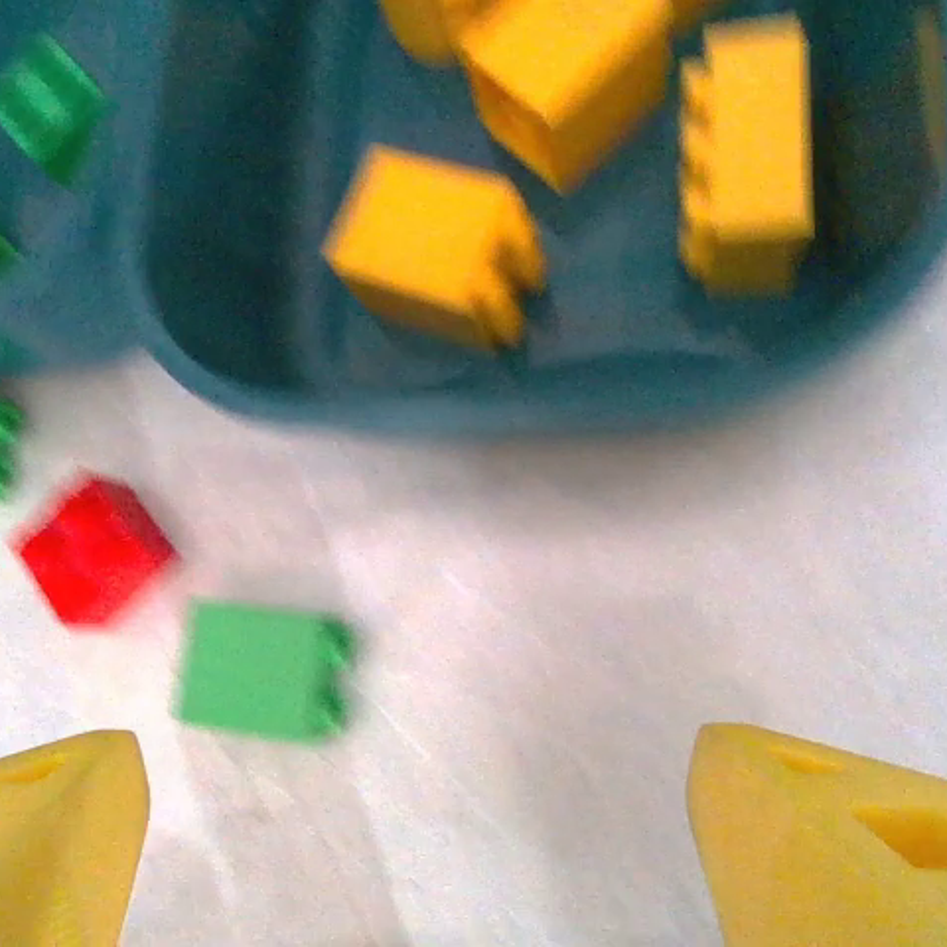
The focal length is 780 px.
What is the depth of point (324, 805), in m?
0.20
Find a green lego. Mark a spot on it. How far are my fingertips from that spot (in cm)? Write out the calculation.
Where the fingertips would meet: at (415, 768), depth ≈ 9.3 cm
Green lego: at (261, 671), depth ≈ 19.4 cm
Forward = object depth − fingertip depth = 19.4 − 9.3 = 10.1 cm
Right of the fingertips ≈ -3.7 cm
Down from the fingertips ≈ 1.4 cm
Total distance = √(forward² + right² + down²) = √(10.1² + (-3.7)² + 1.4²) = 10.8 cm
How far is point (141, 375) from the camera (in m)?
0.24
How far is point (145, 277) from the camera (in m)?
0.17
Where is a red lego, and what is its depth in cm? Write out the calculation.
Location: (93, 549)
Opposite edges: (42, 593), (147, 513)
Span in the image = √((147 − 42)² + (593 − 513)²) = 132 px
True span ≈ 3.5 cm
Depth = focal length × true span ÷ span in the image = 780 × 3.5 ÷ 132 = 20.7 cm
